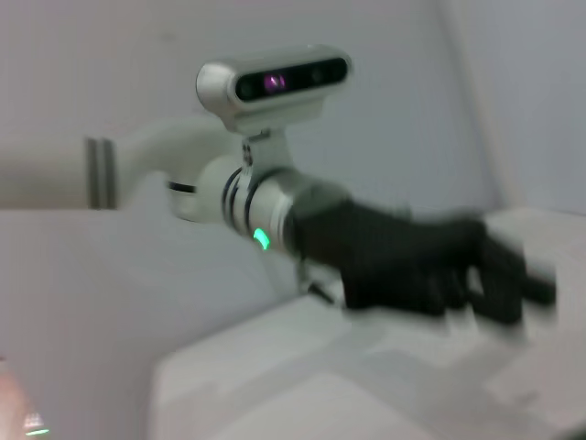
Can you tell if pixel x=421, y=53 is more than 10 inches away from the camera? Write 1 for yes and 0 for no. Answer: 1
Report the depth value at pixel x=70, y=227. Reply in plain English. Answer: Pixel x=70, y=227 sits about 29.4 inches away.
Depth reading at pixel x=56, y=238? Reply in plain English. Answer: It's about 29.4 inches away.
